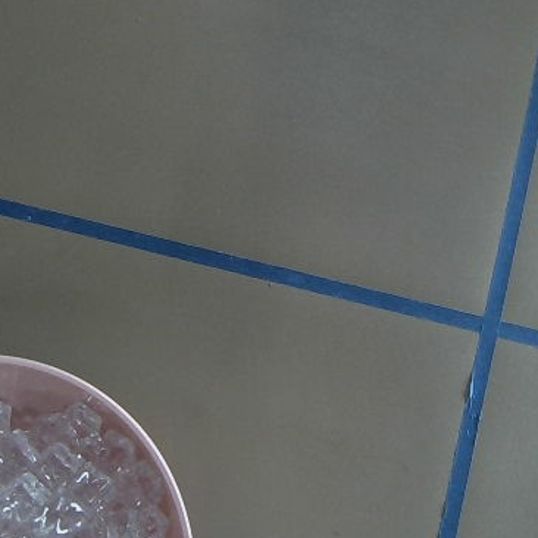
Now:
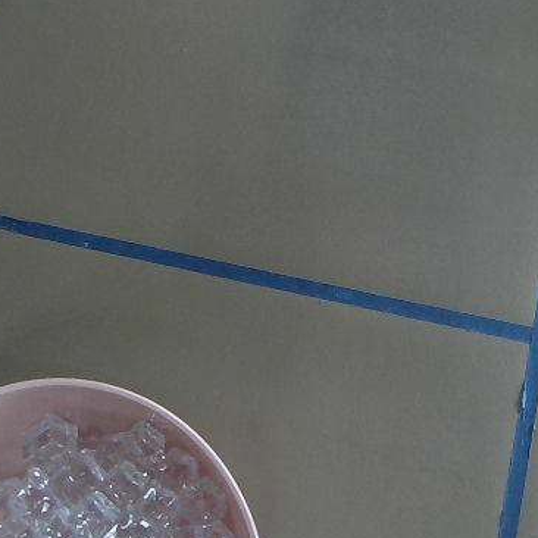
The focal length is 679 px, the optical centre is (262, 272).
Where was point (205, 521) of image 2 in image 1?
[138, 505]
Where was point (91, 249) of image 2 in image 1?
[34, 222]
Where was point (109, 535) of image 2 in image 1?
[40, 519]
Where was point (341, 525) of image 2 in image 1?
[282, 512]
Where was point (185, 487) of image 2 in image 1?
[120, 470]
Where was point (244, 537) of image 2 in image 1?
[176, 523]
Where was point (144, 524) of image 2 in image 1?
[76, 507]
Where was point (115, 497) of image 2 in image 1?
[47, 479]
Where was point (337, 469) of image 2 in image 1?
[280, 456]
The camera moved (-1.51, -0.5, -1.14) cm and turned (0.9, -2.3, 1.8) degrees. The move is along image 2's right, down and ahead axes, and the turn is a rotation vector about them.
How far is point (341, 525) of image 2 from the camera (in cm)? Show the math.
In image 1: (282, 512)
Lens distortion: small
With the camera's turn undone = (282, 512) rotated by (-0.9, 2.3, -1.8) degrees = (317, 523)
Parallax in x = 317 − 341 = -24 px
Pixels from centre = 317 − 262 = 55 px
Depth = (focal length × move right − pixels from centre × move ahead) ÷ parallax = (679 × (-1.51) − 55 × (-1.14)) ÷ (-24) = (-1025.29 − (-62.7)) ÷ (-24) = -962.59 ÷ (-24) = 40.1 cm
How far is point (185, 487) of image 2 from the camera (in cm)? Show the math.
In image 1: (120, 470)
Lens distortion: small
With the camera's turn undone = (120, 470) rotated by (-0.9, 2.3, -1.8) degrees = (154, 484)
Parallax in x = 154 − 185 = -31 px
Pixels from centre = 154 − 262 = -108 px
Depth = (focal length × move right − pixels from centre × move ahead) ÷ parallax = (679 × (-1.51) − (-108) × (-1.14)) ÷ (-31) = (-1025.29 − 123.12) ÷ (-31) = -1148.41 ÷ (-31) = 37.0 cm
